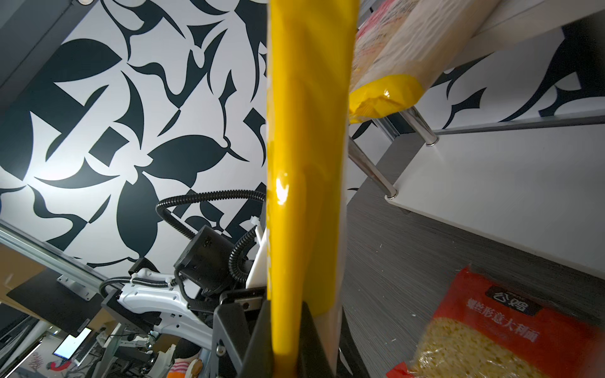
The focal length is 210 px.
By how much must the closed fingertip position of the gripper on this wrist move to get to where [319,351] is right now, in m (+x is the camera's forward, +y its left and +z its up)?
(-0.031, -0.008, 0.005)

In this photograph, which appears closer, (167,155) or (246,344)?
(246,344)

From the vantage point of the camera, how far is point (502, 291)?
29.2cm

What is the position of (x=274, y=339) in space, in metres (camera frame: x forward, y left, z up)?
(0.065, 0.005, -0.042)

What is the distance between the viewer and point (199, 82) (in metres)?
0.667

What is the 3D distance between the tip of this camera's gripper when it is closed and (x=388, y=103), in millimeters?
134

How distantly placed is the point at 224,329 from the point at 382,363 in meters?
0.380

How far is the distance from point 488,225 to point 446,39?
31.7 cm

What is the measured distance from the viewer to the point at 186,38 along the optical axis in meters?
0.640

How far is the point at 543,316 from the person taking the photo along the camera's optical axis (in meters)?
0.250

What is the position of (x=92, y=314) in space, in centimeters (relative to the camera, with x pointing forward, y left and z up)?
(69.3, 65.2, -37.9)

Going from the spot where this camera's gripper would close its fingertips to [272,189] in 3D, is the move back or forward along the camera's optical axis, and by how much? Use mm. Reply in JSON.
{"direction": "back", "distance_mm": 33}

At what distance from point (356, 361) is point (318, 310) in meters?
0.102

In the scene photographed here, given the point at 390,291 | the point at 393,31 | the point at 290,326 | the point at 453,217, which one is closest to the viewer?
the point at 290,326

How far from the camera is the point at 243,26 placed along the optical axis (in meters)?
0.674

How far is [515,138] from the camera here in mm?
378

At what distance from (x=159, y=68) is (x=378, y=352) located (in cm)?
87.4

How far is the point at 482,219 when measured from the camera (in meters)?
0.341

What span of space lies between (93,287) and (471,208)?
1.000m

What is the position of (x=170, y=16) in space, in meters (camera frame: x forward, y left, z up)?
(0.622, 0.355, 0.478)

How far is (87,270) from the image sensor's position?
664 millimetres

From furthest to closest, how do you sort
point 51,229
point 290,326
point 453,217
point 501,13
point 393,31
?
point 51,229 > point 453,217 > point 393,31 > point 501,13 > point 290,326

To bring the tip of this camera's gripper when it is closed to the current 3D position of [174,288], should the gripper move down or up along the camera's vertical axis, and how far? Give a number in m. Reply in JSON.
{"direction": "down", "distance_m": 0.101}

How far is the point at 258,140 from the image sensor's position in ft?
2.429

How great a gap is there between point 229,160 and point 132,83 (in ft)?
1.111

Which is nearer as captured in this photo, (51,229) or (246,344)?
(246,344)
